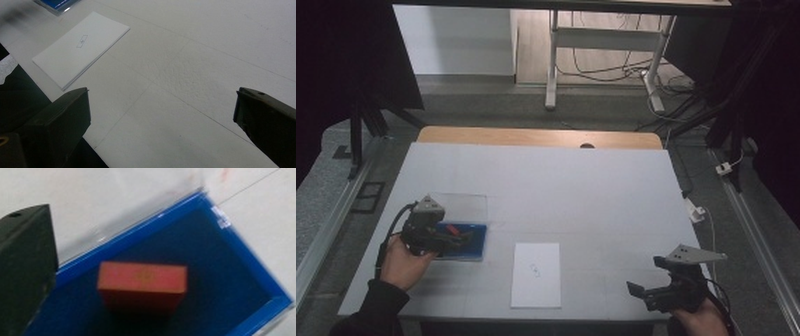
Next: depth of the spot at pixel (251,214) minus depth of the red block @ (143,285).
0.076 m
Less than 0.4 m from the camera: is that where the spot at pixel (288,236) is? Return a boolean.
true
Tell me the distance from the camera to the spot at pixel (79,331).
0.141 m
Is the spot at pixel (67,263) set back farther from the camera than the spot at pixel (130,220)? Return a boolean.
false
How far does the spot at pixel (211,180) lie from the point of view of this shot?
0.196 m
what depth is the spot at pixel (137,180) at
0.194 m
